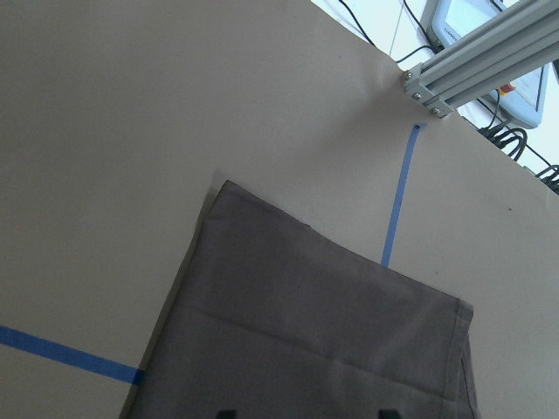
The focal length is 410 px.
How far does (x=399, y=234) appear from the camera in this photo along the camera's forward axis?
0.437 metres

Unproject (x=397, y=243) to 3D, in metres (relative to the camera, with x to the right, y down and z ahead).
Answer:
(0.126, 0.034, 0.433)

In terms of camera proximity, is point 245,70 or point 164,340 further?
point 245,70

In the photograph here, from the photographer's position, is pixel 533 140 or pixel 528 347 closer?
pixel 528 347

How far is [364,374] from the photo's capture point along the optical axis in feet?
1.234

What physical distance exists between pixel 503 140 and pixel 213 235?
0.544 metres

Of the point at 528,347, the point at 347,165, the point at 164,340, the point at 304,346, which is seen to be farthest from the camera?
the point at 528,347

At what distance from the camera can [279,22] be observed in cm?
41.7

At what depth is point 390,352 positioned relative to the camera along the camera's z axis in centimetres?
39.6

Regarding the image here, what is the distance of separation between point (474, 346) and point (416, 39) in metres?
0.502

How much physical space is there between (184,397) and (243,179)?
180 millimetres

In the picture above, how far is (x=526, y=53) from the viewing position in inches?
15.06

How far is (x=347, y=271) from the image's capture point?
39.2cm

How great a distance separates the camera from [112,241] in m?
0.296

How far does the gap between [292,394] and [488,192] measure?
0.372 metres

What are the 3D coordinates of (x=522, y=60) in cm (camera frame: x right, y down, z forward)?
(23.7, -14.8, 39.4)

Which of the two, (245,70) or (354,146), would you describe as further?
(354,146)

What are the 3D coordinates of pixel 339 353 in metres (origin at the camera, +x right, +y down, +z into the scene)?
(0.054, 0.129, 0.368)

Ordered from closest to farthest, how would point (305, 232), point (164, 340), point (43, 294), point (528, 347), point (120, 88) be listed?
point (43, 294)
point (164, 340)
point (120, 88)
point (305, 232)
point (528, 347)

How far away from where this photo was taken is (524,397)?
0.481 meters

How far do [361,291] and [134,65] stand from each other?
0.941 feet

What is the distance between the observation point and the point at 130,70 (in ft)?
1.081

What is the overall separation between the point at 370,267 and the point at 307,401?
14.0cm
